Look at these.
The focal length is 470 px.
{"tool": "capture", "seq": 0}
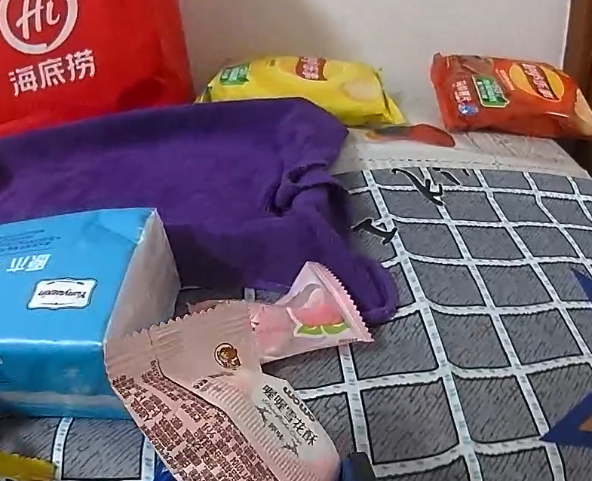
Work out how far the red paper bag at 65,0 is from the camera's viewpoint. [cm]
Around 34.0 centimetres
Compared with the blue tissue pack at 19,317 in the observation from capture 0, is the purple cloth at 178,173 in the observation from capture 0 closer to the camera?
No
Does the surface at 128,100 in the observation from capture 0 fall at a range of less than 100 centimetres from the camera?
Yes
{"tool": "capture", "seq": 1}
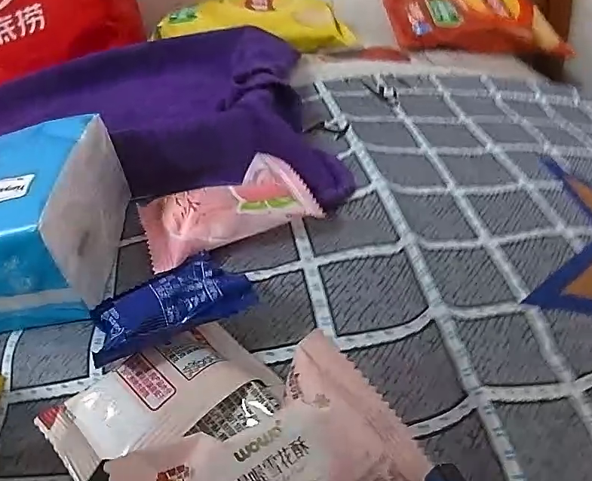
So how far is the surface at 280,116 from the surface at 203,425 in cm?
Around 15.3 centimetres
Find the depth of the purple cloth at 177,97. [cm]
Around 33.3 centimetres
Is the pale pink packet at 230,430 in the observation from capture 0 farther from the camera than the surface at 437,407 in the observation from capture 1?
No
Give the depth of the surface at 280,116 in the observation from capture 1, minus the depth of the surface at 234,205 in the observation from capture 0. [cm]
-7.7 centimetres
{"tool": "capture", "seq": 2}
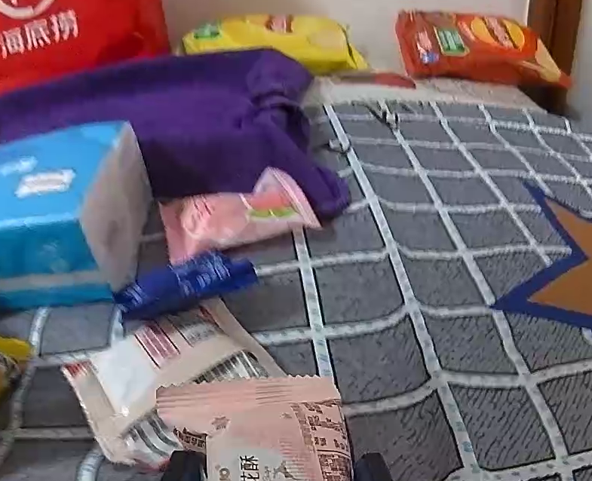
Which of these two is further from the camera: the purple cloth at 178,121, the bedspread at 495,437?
The purple cloth
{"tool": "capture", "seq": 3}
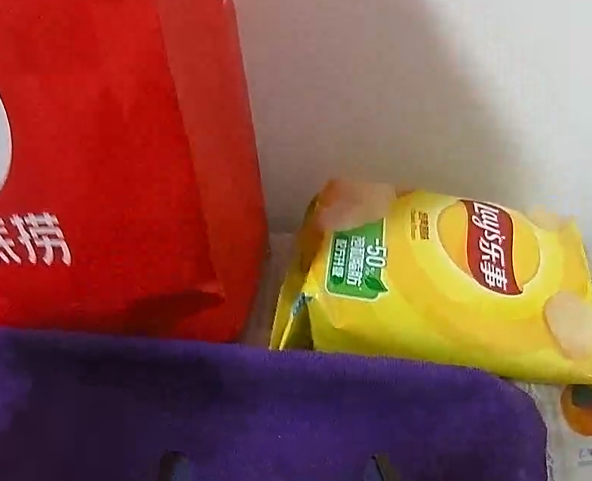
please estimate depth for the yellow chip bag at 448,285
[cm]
Around 21.4 centimetres
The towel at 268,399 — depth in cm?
Around 19.5 centimetres
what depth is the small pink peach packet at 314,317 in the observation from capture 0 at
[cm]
Around 19.2 centimetres
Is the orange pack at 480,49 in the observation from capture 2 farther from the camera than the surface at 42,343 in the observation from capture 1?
Yes
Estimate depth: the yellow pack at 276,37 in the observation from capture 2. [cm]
Around 43.7 centimetres
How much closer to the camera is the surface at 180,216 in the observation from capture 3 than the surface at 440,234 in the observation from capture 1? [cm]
2.6 centimetres
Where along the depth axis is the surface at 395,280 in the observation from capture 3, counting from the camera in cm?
Around 21.4 centimetres
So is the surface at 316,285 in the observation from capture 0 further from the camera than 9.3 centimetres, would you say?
Yes
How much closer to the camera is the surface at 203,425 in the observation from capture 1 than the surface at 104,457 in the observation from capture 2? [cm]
2.1 centimetres
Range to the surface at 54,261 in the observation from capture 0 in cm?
Around 17.4 centimetres
